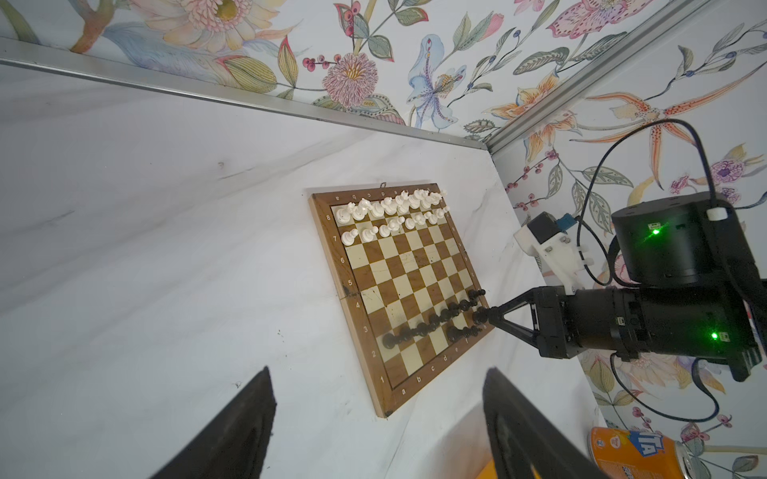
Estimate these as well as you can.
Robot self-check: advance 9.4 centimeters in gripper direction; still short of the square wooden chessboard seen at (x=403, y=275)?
yes
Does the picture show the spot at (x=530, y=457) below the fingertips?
Yes.
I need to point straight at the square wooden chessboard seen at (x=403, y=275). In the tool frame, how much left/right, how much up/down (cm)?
You'd move 3.4 centimeters to the right and 11.6 centimeters down.
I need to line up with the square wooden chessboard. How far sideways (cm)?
I'd say 3.4 centimeters to the right.
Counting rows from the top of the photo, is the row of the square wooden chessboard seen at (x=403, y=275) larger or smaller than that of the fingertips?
The row number is smaller for the square wooden chessboard seen at (x=403, y=275).
